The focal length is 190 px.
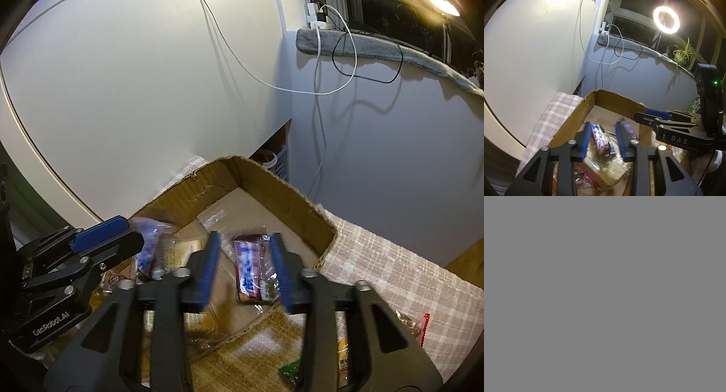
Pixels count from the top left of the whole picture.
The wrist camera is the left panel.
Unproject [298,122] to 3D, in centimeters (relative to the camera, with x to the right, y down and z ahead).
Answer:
(19.8, -24.7, 62.1)

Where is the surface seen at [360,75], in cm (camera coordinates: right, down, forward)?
(31.3, -30.9, 35.2)

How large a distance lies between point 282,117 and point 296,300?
1.964 ft

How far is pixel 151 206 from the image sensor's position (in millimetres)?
207

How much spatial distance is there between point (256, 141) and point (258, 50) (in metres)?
0.257

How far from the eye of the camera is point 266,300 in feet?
0.524

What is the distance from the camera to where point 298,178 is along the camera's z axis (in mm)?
825

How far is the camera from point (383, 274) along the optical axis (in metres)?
0.152

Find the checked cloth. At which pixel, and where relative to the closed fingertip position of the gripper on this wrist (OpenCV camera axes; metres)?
[393,271], offset (0.174, 0.058, 0.019)

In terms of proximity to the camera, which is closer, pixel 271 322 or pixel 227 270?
pixel 271 322

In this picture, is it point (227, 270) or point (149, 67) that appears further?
point (149, 67)

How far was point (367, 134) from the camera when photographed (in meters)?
0.462

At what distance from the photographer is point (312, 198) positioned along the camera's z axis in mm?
851

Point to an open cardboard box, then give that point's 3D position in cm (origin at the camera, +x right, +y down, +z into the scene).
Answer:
(272, 187), at (3.2, -0.4, 20.6)

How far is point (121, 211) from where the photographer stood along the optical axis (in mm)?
279

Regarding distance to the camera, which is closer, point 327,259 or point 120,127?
point 327,259

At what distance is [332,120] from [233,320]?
592mm

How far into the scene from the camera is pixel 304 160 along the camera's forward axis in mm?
729

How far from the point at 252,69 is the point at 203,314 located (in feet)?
1.560
